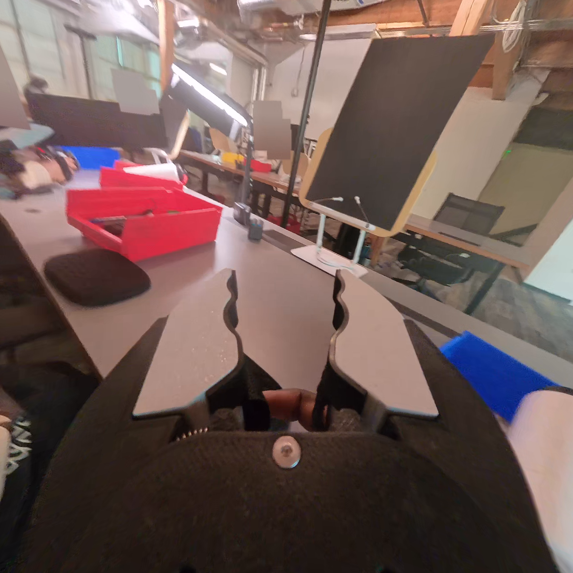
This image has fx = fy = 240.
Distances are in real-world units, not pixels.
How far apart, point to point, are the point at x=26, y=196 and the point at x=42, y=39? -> ~247.0 inches
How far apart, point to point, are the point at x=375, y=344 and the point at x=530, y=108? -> ~303.6 inches
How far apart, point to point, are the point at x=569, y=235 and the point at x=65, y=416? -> ~201.7 inches
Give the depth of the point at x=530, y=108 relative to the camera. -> ~190.6 inches
